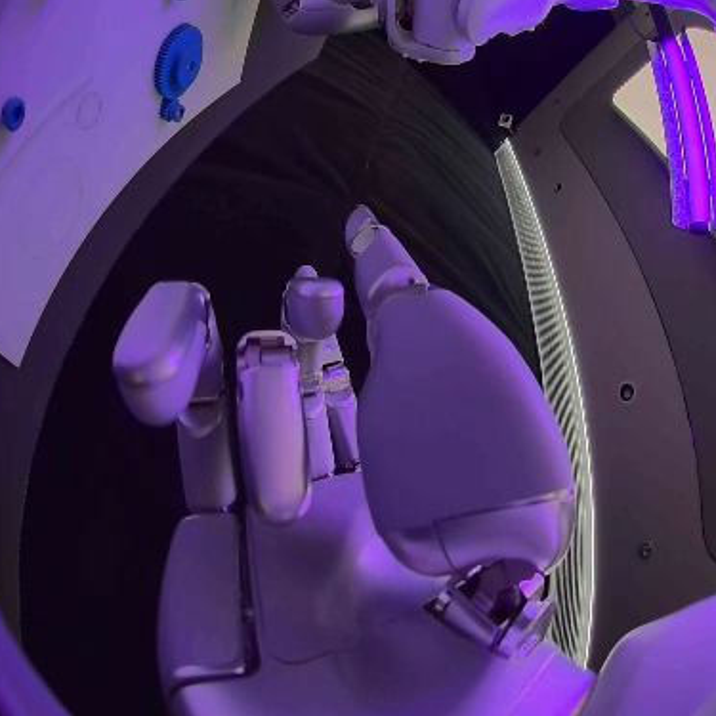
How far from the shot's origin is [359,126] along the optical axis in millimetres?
1022

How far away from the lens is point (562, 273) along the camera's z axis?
146.1cm

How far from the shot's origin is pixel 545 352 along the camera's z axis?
152.7cm

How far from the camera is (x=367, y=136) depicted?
1.035 meters

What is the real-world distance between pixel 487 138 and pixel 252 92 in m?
2.980

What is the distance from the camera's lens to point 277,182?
2.348ft

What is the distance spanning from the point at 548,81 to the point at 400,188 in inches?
95.59

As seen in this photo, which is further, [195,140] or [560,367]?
[560,367]

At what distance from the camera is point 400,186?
3.551ft

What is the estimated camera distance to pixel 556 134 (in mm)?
1514

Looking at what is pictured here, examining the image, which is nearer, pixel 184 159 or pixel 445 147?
pixel 184 159

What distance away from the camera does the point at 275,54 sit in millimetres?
304

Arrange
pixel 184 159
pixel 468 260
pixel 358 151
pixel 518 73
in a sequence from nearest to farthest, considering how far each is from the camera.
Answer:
pixel 184 159 → pixel 358 151 → pixel 468 260 → pixel 518 73

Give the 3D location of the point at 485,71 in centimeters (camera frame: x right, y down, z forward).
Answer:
(126.2, -227.4, 167.3)

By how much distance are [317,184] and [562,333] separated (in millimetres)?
1720

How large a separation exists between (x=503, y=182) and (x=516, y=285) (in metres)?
1.226

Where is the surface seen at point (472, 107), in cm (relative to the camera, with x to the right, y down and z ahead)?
(120.2, -210.9, 198.9)

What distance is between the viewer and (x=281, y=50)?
1.018 ft

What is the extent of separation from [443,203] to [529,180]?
4.634 ft

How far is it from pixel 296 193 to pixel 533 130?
2646 millimetres

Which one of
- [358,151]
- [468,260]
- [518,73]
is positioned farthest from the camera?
[518,73]

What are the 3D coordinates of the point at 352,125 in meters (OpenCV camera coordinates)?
(-0.041, -0.870, 0.993)
